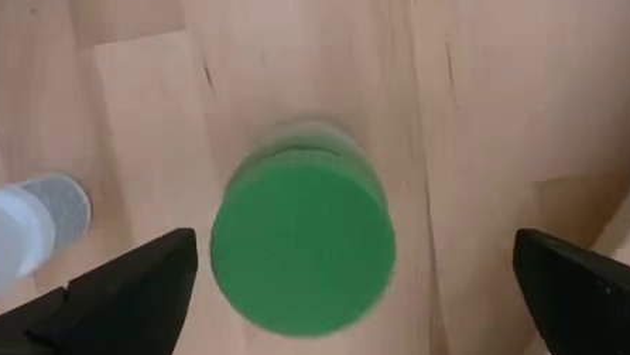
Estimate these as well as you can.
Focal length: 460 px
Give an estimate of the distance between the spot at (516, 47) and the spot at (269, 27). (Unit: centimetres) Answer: 10.2 cm.
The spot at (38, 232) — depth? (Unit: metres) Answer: 0.166 m.
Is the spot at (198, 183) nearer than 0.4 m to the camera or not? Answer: Yep.
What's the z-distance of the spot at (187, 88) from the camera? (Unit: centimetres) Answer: 19.2 cm.
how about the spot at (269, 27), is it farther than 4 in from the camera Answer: Yep.
